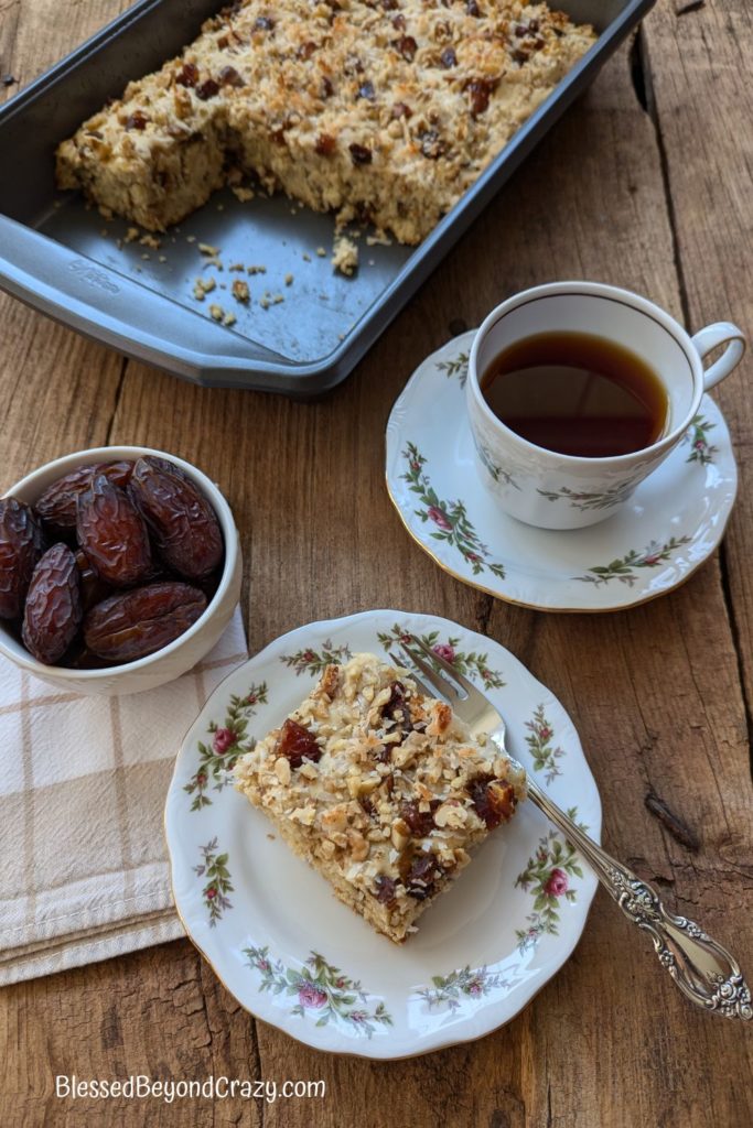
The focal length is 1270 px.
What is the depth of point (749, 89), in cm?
64.6
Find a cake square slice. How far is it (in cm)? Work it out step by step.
Position in the image: (379, 791)
Endpoints: (293, 712), (465, 865)
Size in the image = √((465 - 293)² + (865 - 712)²) = 230 px
Real size ≈ 7.9 cm
Depth = focal length × real size / size in the image = 1270 × 7.9 / 230 = 43.6 cm
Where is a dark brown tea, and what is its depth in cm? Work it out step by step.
Position in the image: (576, 393)
Endpoints: (483, 373), (666, 414)
Size in the image = √((666 - 483)² + (414 - 373)²) = 188 px
Real size ≈ 7.3 cm
Depth = focal length × real size / size in the image = 1270 × 7.3 / 188 = 49.3 cm
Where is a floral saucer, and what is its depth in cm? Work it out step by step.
Position in the image: (324, 935)
Endpoints: (175, 777), (568, 952)
Size in the image = √((568 - 175)² + (952 - 777)²) = 430 px
Real size ≈ 14.8 cm
Depth = focal length × real size / size in the image = 1270 × 14.8 / 430 = 43.7 cm
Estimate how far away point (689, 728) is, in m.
0.486
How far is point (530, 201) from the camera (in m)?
0.620
